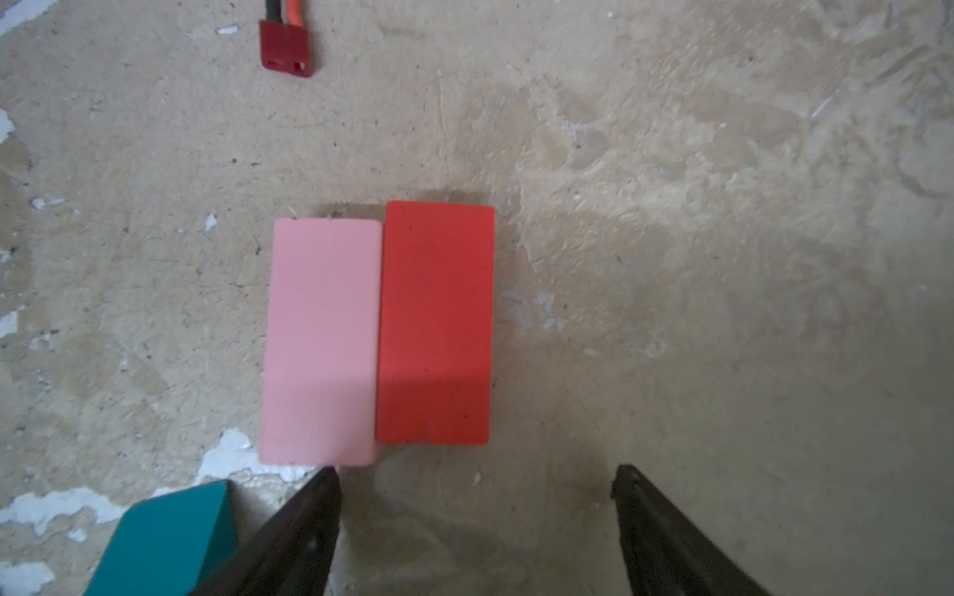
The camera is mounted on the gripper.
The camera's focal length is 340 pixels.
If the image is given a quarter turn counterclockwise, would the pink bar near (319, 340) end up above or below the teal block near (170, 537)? above
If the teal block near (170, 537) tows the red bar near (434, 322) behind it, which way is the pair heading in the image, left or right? left
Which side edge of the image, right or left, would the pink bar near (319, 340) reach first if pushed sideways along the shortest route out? left
